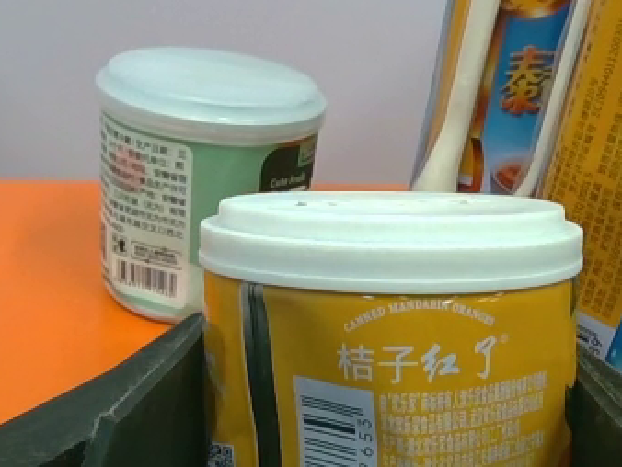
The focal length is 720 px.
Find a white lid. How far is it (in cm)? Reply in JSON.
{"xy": [337, 241], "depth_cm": 9.5}
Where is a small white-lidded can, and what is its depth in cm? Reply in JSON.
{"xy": [203, 125], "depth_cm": 19.3}
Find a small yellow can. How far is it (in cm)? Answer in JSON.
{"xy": [391, 331], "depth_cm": 9.5}
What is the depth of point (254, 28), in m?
0.486
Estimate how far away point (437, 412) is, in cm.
9.8
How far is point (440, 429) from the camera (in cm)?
9.9
